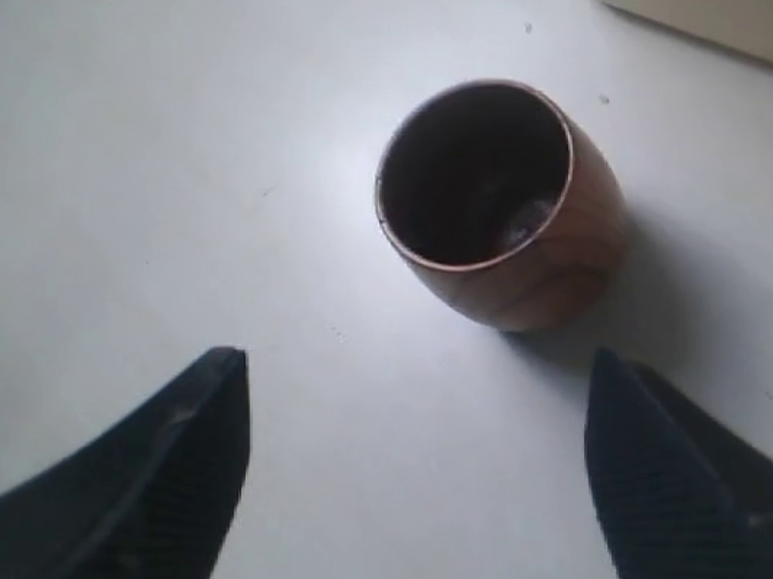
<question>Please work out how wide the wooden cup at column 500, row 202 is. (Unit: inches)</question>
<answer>3.4</answer>
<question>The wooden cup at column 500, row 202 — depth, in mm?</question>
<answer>282</answer>
